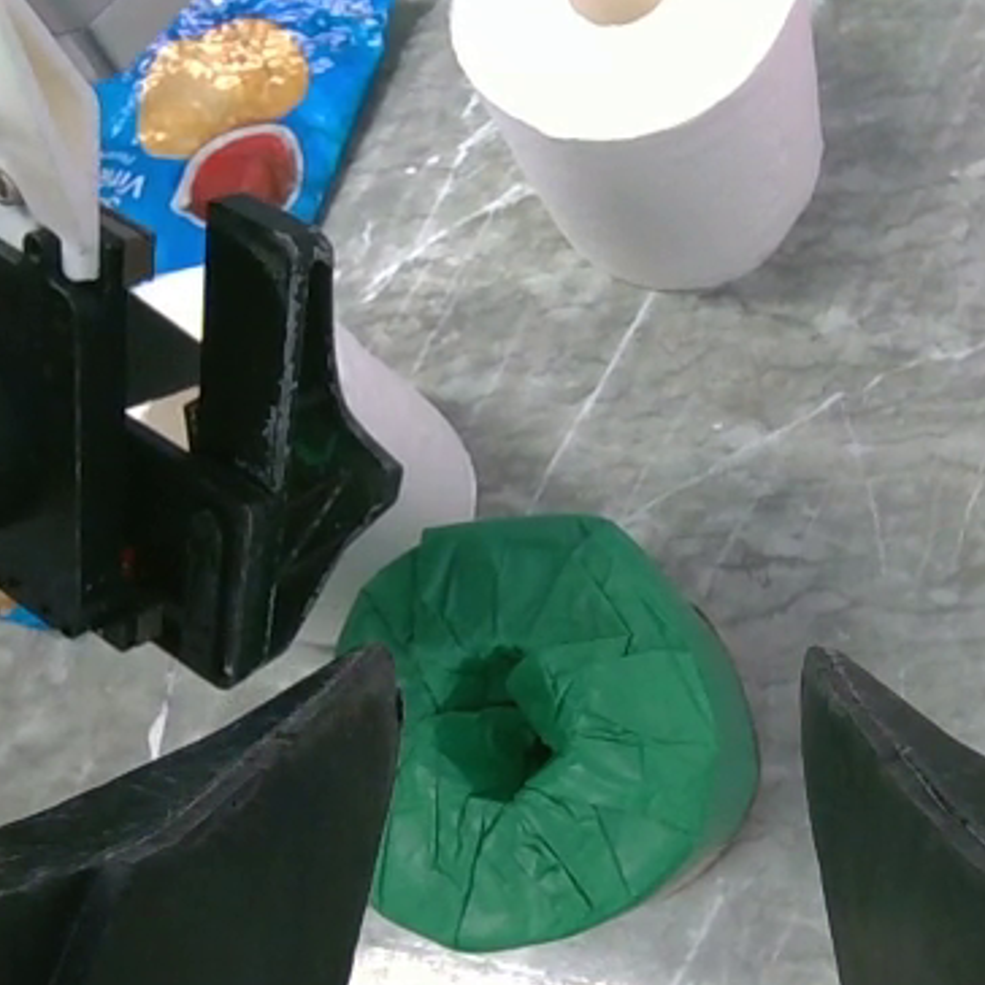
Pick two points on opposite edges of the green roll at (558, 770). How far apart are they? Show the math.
Real span ≈ 10.6 cm
Edges: (527, 518), (578, 932)
Span in the image = √((578 - 527)² + (932 - 518)²) = 417 px
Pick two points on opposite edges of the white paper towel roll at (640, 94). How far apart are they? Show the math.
Real span ≈ 11.0 cm
Edges: (483, 94), (815, 94)
Span in the image = 815 - 483 = 332 px
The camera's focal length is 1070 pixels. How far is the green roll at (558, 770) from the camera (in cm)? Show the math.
Distance from the camera = focal length × real span / span in the image = 1070 × 10.6 / 417 = 27.2 cm
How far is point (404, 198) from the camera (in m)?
0.448
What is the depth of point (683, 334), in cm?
40.4
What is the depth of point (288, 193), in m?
0.445
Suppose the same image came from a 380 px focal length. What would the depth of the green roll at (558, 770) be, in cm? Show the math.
Distance from the camera = focal length × real span / span in the image = 380 × 10.6 / 417 = 9.7 cm
